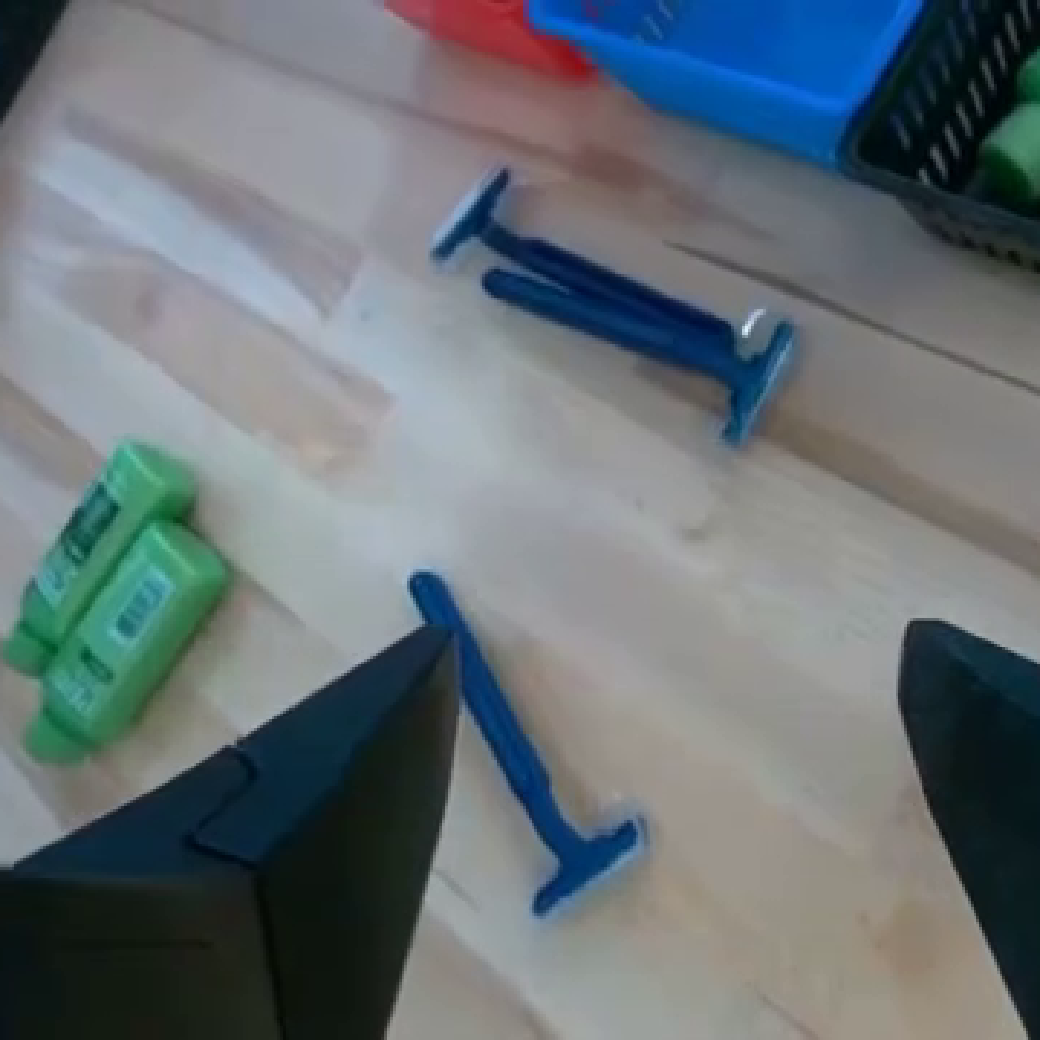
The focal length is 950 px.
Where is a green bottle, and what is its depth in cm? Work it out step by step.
Position in the image: (143, 492)
Opposite edges: (20, 668), (166, 457)
Size in the image = sqrt((166 - 20)^2 + (668 - 457)^2) = 257 px
Real size ≈ 9.9 cm
Depth = focal length * real size / size in the image = 950 * 9.9 / 257 = 36.6 cm
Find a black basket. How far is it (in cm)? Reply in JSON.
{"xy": [940, 102], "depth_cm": 25.0}
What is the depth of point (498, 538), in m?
0.31
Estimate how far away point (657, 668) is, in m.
0.28
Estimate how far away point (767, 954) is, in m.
0.25
